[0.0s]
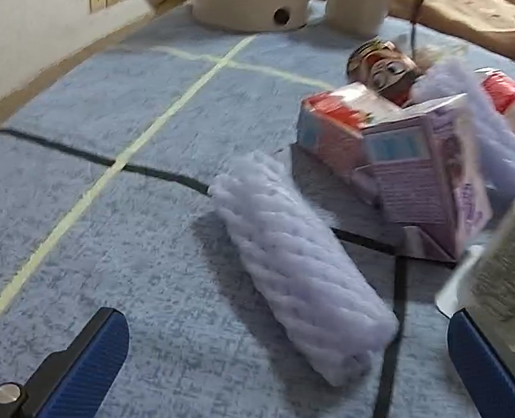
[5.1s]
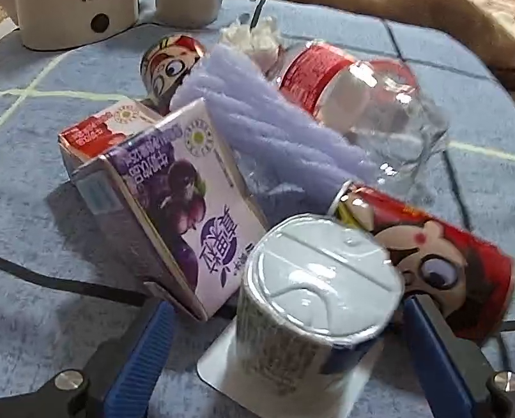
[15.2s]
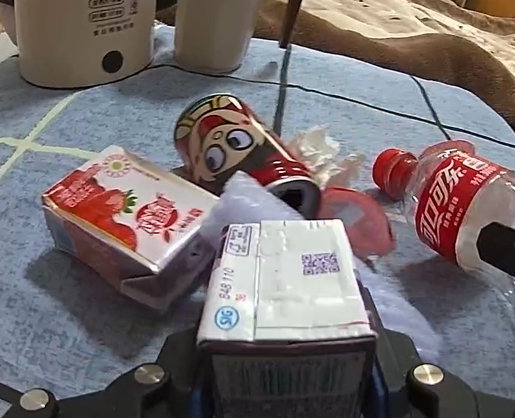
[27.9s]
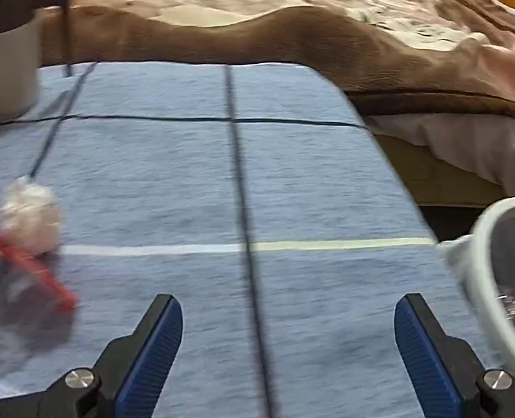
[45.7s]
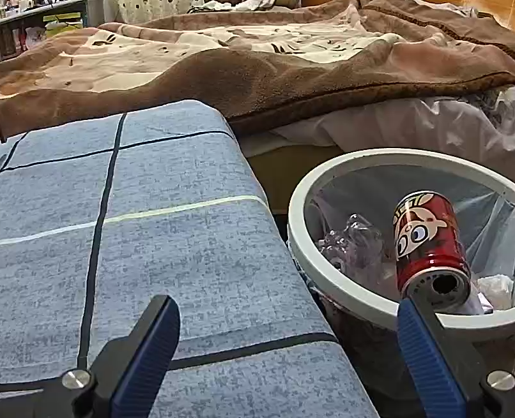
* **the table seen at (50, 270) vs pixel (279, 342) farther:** The table seen at (50, 270)
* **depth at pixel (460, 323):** 20.8 centimetres
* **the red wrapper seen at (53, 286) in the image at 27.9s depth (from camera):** 17.5 centimetres
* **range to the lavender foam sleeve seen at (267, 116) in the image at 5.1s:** 18.3 centimetres
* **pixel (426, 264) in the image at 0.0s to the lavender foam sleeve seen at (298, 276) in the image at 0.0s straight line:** 8.4 centimetres
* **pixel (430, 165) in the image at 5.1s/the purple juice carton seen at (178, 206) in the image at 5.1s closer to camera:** The purple juice carton seen at (178, 206) in the image at 5.1s
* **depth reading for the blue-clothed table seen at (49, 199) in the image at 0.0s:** 19.9 centimetres
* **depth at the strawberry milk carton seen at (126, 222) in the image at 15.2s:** 15.9 centimetres
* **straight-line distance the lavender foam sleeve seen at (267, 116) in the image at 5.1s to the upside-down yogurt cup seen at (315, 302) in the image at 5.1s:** 10.4 centimetres
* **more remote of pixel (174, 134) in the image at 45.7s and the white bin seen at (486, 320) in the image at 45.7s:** Pixel (174, 134) in the image at 45.7s
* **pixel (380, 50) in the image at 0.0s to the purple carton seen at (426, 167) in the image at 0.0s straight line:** 15.6 centimetres
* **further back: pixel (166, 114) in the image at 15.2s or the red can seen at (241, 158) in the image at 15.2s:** Pixel (166, 114) in the image at 15.2s
